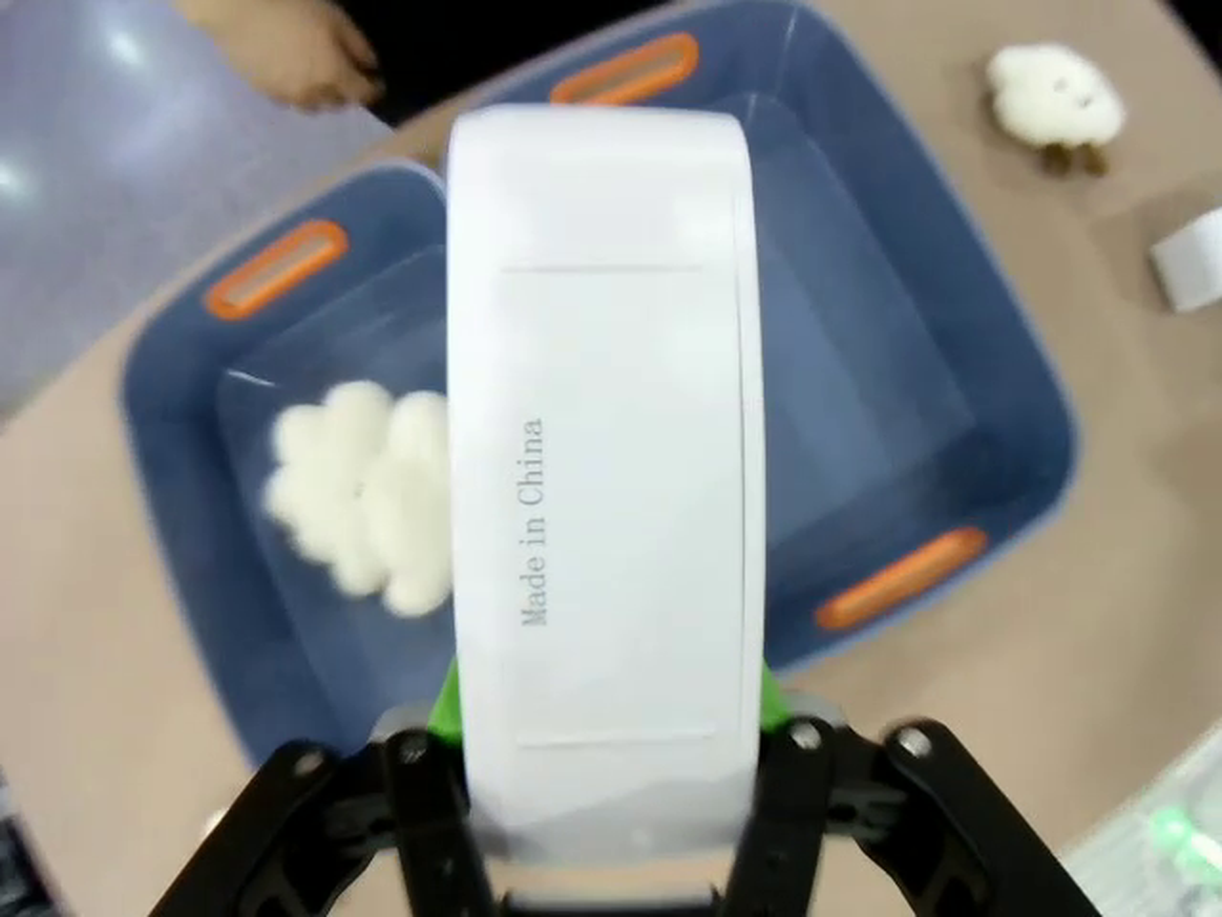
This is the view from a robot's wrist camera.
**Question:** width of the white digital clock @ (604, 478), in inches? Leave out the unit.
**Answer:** 1.9

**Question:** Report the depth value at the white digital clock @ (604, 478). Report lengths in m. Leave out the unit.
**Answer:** 0.104

